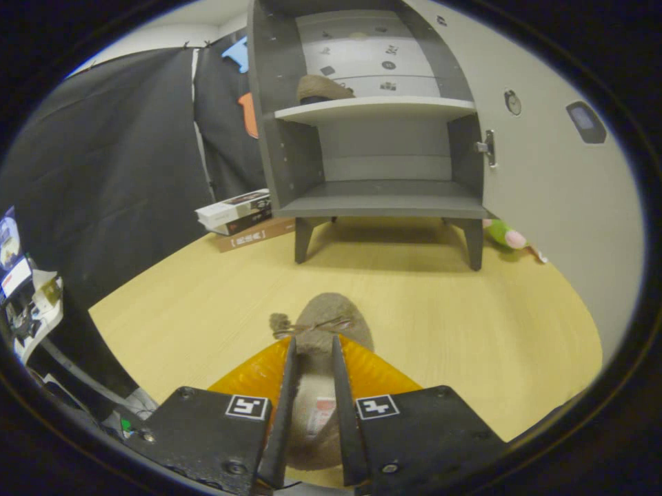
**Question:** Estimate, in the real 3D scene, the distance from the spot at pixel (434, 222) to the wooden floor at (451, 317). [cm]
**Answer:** 38.1 centimetres

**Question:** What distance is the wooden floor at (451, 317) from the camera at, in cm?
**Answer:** 25.0 centimetres

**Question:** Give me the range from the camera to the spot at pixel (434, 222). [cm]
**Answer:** 55.9 centimetres

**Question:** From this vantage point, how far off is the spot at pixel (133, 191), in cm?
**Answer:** 60.0 centimetres

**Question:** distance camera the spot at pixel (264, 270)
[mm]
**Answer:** 424 millimetres

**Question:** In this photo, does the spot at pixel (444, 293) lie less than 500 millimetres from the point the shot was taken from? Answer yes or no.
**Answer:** Yes

